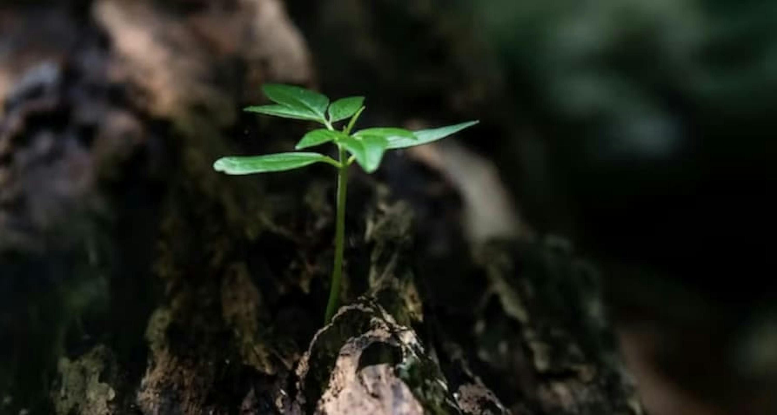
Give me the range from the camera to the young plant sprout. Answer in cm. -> 32.3
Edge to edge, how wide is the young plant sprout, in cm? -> 6.1
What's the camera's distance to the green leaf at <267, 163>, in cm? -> 33.1
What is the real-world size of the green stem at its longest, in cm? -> 4.9
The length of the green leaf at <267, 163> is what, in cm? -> 3.0
